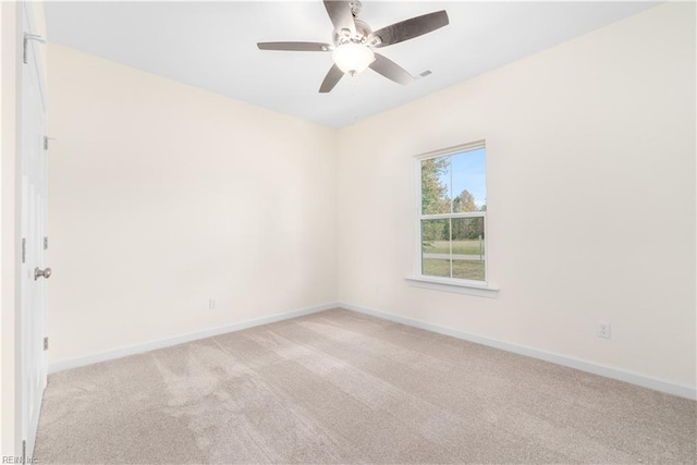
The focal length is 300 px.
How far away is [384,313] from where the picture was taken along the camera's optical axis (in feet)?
13.7

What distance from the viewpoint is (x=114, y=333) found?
113 inches

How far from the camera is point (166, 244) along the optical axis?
320 centimetres

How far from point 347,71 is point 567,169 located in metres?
2.09

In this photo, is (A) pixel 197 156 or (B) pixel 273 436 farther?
(A) pixel 197 156

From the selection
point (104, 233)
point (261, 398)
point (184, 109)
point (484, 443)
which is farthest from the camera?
point (184, 109)

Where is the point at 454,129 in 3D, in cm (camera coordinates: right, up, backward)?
(121, 118, -343)

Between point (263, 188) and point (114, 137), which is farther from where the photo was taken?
point (263, 188)

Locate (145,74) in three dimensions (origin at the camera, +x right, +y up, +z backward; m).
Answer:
(-2.07, 1.61, -3.07)

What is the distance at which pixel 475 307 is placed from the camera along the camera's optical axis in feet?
10.7

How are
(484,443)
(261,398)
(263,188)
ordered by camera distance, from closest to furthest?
(484,443) < (261,398) < (263,188)

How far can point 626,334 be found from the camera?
238 cm

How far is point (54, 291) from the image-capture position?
2.58 m

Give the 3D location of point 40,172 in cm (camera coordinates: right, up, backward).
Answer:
(-221, 43, -216)

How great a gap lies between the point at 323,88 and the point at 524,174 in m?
2.07

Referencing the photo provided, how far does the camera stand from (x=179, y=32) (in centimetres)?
246

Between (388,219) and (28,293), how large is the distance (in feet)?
11.3

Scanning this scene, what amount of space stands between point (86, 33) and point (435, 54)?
2.97m

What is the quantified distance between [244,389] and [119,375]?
1153 millimetres

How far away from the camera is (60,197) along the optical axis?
262 centimetres

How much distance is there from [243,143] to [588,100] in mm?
3601

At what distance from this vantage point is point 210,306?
3516mm
